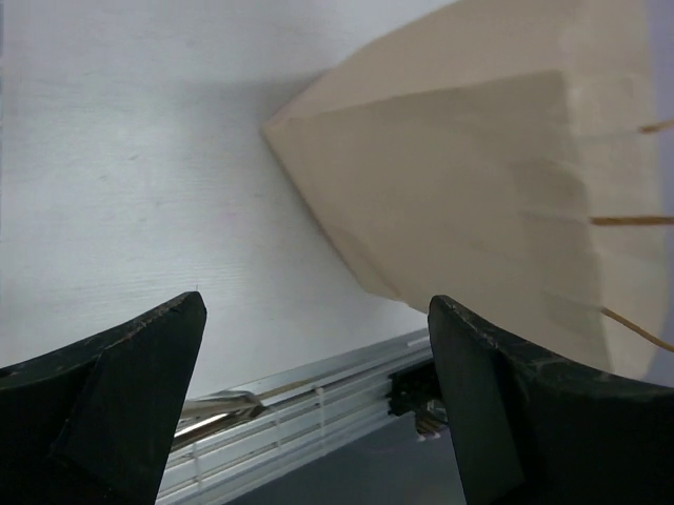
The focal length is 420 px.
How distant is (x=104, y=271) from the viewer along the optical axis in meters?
0.361

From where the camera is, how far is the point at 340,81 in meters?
0.348

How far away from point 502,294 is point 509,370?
0.269m

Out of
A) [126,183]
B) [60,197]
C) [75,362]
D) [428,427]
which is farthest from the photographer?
[428,427]

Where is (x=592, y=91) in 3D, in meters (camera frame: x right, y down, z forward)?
(0.141, -0.089, 0.219)

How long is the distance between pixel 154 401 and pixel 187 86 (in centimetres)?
34.4

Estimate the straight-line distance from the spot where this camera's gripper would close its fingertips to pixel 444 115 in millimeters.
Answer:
171

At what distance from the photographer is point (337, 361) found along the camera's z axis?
0.548 meters

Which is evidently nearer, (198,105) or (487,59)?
(487,59)

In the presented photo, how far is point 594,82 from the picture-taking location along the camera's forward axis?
0.720ft

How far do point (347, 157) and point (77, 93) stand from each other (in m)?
0.224

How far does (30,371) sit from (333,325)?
0.462 meters

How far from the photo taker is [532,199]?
25.6cm

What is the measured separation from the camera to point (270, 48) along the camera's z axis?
0.422 m

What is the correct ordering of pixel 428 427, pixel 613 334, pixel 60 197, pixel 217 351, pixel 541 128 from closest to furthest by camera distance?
pixel 541 128, pixel 613 334, pixel 60 197, pixel 217 351, pixel 428 427

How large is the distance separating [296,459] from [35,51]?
504mm

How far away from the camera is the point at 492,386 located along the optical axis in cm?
9.0

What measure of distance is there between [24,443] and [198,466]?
44.3 cm

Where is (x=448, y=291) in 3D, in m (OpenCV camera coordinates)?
(0.109, 0.032, 0.378)

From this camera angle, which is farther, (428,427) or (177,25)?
(428,427)

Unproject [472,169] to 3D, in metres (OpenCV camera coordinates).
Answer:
(0.095, -0.057, 0.272)

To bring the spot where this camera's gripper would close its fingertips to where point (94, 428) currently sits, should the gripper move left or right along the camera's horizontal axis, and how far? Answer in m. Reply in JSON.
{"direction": "left", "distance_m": 0.042}

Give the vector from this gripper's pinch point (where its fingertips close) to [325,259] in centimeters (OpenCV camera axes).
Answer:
(0.2, -1.3, 35.8)

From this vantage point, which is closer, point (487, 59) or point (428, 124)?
point (487, 59)

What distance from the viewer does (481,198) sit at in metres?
0.282

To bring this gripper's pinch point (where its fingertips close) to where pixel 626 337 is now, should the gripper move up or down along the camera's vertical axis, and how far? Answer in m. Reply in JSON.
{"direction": "down", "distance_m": 0.045}

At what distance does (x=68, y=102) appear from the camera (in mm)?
327
